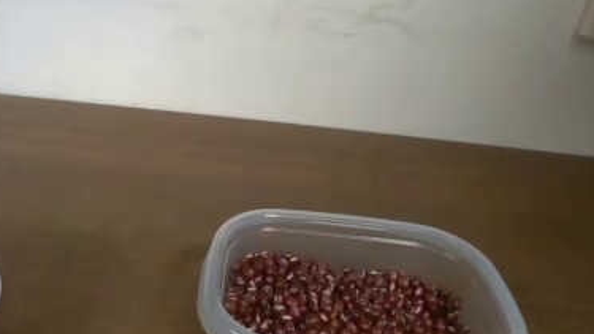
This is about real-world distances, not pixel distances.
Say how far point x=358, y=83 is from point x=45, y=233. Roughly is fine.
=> 38 centimetres
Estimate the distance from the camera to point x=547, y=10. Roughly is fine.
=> 58 centimetres
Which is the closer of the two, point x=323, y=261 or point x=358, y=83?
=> point x=323, y=261
